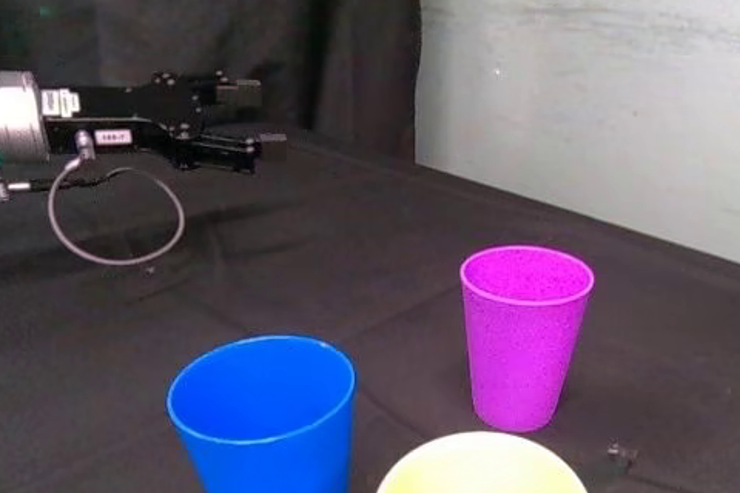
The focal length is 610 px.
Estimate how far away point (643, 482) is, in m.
0.286
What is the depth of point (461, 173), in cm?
105.2
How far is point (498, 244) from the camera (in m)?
0.524
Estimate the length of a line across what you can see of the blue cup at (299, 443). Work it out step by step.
Actual size ≈ 5.5 cm
Opposite edges: (205, 488), (352, 419)
Size in the image = sqrt((352 - 205)^2 + (488 - 419)^2) = 162 px
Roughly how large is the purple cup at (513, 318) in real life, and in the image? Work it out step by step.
Actual size ≈ 9.5 cm
Opposite edges: (483, 421), (535, 247)
Size in the image = sqrt((535 - 483)^2 + (421 - 247)^2) = 182 px
